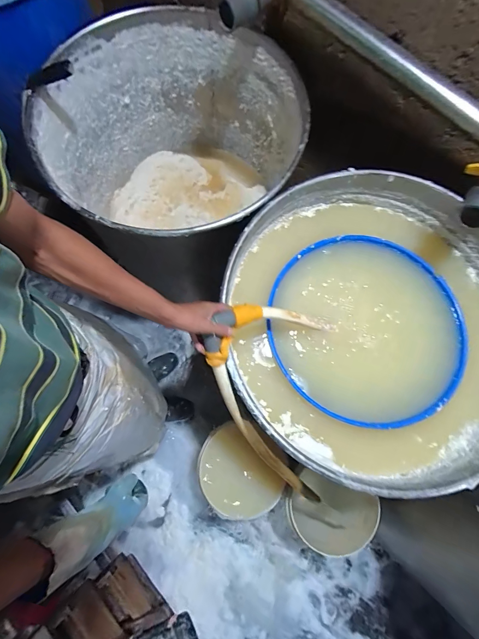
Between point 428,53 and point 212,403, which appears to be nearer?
point 428,53

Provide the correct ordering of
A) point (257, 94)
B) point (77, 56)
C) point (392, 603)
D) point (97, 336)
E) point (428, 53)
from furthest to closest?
1. point (392, 603)
2. point (257, 94)
3. point (77, 56)
4. point (428, 53)
5. point (97, 336)

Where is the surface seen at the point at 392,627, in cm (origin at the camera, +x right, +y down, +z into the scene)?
(61.3, 123.5, 123.1)

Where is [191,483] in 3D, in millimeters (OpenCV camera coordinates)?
(-212, 723, 1348)

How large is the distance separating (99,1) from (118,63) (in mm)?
853

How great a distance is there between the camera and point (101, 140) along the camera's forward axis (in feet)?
3.870

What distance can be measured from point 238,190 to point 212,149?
0.799ft

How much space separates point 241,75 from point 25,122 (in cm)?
73.2

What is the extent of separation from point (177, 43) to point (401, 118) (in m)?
0.798

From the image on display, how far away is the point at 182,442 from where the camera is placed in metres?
1.382

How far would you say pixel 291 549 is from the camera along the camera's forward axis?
1.279 m

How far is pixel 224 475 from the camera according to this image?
1.048 m

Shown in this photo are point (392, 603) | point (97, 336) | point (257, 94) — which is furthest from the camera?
point (392, 603)

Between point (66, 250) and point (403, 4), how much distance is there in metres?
0.979

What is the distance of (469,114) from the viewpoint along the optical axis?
745 mm

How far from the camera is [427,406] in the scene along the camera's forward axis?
77.2cm

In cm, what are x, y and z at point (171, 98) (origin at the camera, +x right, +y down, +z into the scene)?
(-27.5, -90.2, 122.8)

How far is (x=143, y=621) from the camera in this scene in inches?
28.71

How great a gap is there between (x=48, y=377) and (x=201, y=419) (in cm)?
110.6

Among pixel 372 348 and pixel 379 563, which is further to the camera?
pixel 379 563

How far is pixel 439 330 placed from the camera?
2.729 feet

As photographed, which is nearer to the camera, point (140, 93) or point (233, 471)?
point (233, 471)

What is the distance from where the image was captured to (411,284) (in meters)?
0.883
